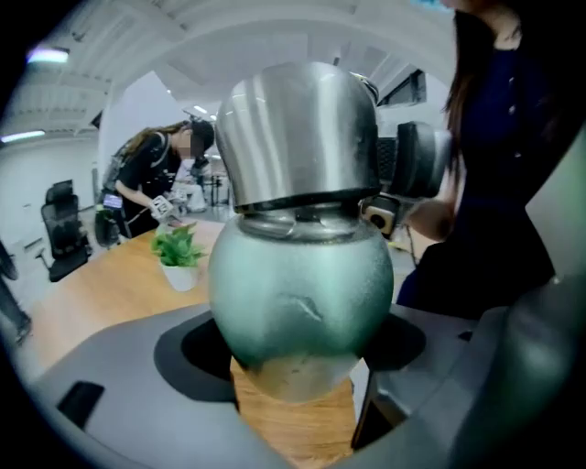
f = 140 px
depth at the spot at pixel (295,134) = 4 cm
